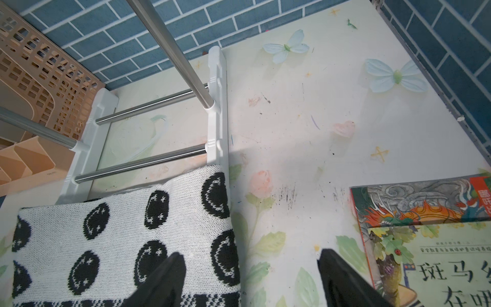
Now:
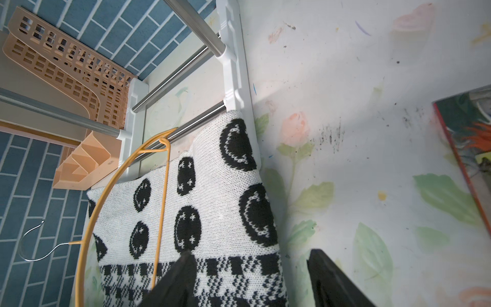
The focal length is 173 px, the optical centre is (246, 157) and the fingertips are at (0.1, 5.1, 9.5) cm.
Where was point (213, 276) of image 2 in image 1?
out of view
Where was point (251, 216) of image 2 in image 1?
[221, 258]
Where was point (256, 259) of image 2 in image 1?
[221, 297]
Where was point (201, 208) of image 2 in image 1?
[170, 244]
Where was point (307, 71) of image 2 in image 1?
[275, 139]
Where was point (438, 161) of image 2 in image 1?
[349, 228]
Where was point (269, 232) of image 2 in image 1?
[234, 273]
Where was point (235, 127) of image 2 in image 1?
[217, 179]
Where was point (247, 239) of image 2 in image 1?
[215, 279]
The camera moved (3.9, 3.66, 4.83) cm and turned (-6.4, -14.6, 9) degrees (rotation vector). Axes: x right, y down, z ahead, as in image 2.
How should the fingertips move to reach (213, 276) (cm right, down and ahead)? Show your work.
Match in image 1: out of view, so can't triangulate
Depth by eye ≈ 21.6 cm
Right of the camera ≈ -4.1 cm
Down from the camera ≈ 13.9 cm
From the fingertips = (right, down, depth) - fingertips = (-4.1, 13.9, 21.6) - (0.1, 5.1, 9.5) = (-4.2, 8.8, 12.1) cm
Is that point where the fingertips would close? no
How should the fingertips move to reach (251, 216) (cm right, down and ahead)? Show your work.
Match in image 1: (221, 258)
Lens distortion: small
With the camera's turn undone = (221, 258) rotated by (6.4, 14.6, -9) degrees = (279, 233)
Shift in x = 279 - 251 = 28 px
Pixels from centre = 279 - 246 = 33 px
Depth = (focal length × move right - pixels from centre × move ahead) / shift = (173 × 3.9 - 33 × 4.83) / 28 = (674.7 - 159.39) / 28 = 515.31 / 28 = 18.4 cm
Right of the camera ≈ 0.5 cm
Down from the camera ≈ 5.8 cm
From the fingertips = (right, down, depth) - fingertips = (0.5, 5.8, 18.4) - (0.1, 5.1, 9.5) = (0.4, 0.7, 8.9) cm
Is that point where the fingertips would close? no
